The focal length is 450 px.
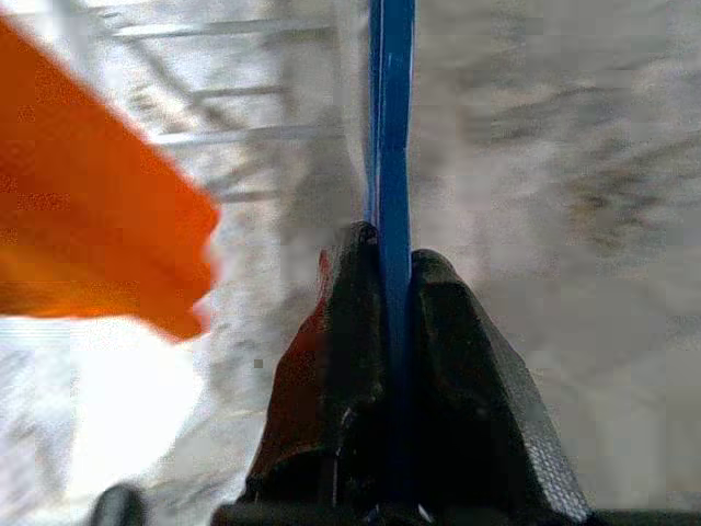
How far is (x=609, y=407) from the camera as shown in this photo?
0.727m

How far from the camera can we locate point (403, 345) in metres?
0.068

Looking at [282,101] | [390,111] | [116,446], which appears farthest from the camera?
[282,101]

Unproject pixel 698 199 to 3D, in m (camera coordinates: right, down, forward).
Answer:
(0.648, -0.109, 0.819)

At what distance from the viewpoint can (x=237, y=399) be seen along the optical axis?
2.195ft

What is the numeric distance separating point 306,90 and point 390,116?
855 mm

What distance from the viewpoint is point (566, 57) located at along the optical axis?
2.975 ft

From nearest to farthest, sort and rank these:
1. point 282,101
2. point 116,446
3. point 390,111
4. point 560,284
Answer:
point 390,111 → point 116,446 → point 560,284 → point 282,101

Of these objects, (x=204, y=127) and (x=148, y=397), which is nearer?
(x=148, y=397)

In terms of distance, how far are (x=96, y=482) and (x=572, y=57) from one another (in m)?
1.135

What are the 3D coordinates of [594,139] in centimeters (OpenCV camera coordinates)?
(46.9, -22.9, 84.8)

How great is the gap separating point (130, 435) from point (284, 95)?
0.647m

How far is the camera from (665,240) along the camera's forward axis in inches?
31.46

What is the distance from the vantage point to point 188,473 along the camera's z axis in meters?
0.633

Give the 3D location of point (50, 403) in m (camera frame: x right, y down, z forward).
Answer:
(-0.451, 0.218, 0.659)

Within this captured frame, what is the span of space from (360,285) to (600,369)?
810 millimetres

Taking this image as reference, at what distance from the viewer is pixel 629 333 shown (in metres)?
0.756

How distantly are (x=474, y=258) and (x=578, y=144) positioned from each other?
0.319m

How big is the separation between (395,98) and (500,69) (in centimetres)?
94.2

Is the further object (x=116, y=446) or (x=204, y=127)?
(x=204, y=127)

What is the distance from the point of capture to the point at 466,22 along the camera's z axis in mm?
936

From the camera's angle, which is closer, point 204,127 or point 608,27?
point 204,127

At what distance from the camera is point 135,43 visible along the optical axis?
0.902 m
